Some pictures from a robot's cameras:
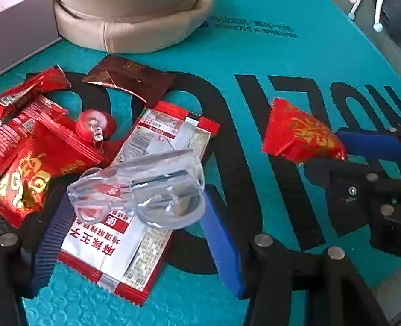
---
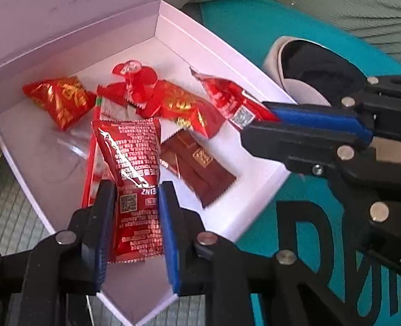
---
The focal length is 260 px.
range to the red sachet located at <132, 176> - 122 mm
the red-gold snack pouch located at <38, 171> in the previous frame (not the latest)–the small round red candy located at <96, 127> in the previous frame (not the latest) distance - 46 mm
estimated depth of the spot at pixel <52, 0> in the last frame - 165 mm
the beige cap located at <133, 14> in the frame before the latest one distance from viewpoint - 188 mm
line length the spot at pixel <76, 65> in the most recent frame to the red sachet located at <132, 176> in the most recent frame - 178 mm
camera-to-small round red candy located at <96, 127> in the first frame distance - 148 mm
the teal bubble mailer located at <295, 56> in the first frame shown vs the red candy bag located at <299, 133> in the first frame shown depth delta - 150 mm
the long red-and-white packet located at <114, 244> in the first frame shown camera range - 134 mm
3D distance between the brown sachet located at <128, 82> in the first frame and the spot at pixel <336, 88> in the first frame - 251 mm
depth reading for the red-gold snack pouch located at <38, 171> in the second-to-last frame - 116 mm
